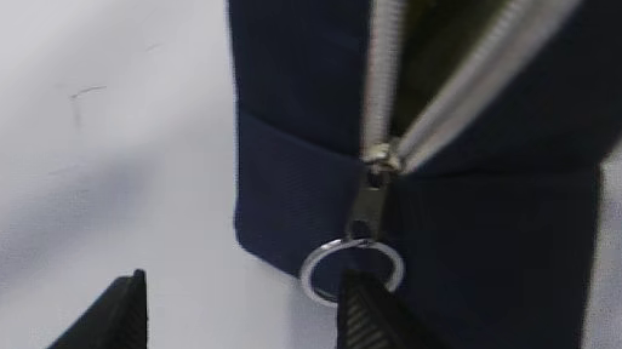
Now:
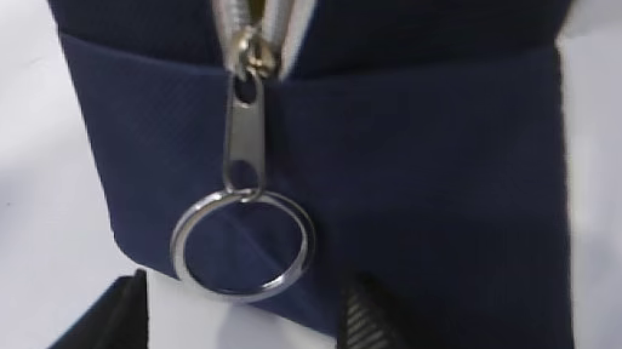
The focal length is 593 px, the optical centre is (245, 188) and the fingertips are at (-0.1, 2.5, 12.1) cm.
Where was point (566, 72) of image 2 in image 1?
[604, 185]
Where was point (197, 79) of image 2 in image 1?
[338, 162]
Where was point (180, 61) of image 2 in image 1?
[328, 147]
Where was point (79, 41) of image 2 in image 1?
[252, 118]
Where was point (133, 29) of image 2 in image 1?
[298, 121]
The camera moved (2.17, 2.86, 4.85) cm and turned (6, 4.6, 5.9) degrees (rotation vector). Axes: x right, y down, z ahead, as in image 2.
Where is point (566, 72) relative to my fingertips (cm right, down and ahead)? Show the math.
In image 1: (604, 185)
Lens distortion: small
Without the rotation = (604, 185) rotated by (-6, -4.6, -5.9) degrees = (543, 213)
Disparity in y = 213 - 72 = 141 px
Pixels from centre = 213 - 188 = 25 px
Depth = (focal length * move down - pixels from centre * move ahead) / disparity = (593 * 2.86 - 25 * 4.85) / 141 = (1695.98 - 121.25) / 141 = 1574.73 / 141 = 11.2 cm
Right of the camera = (x - centre x) * depth / focal length = (566 - 245) * 11.2 / 593 = 6.1 cm
Down from the camera = (y - centre y) * depth / focal length = (72 - 188) * 11.2 / 593 = -2.2 cm
From the fingertips = (right, down, depth) - fingertips = (6.1, -2.2, 11.2) - (-0.1, 2.5, 12.1) = (6.2, -4.7, -0.9) cm
Is that point where the fingertips would close? no
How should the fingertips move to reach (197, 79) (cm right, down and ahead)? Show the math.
In image 1: (338, 162)
Lens distortion: small
Without the rotation = (338, 162) rotated by (-6, -4.6, -5.9) degrees = (290, 217)
Disparity in y = 217 - 79 = 138 px
Pixels from centre = 217 - 188 = 29 px
Depth = (focal length * move down - pixels from centre * move ahead) / disparity = (593 * 2.86 - 29 * 4.85) / 138 = (1695.98 - 140.65) / 138 = 1555.33 / 138 = 11.3 cm
Right of the camera = (x - centre x) * depth / focal length = (197 - 245) * 11.3 / 593 = -0.9 cm
Down from the camera = (y - centre y) * depth / focal length = (79 - 188) * 11.3 / 593 = -2.1 cm
From the fingertips = (right, down, depth) - fingertips = (-0.9, -2.1, 11.3) - (-0.1, 2.5, 12.1) = (-0.8, -4.6, -0.8) cm
Is that point where the fingertips would close? no
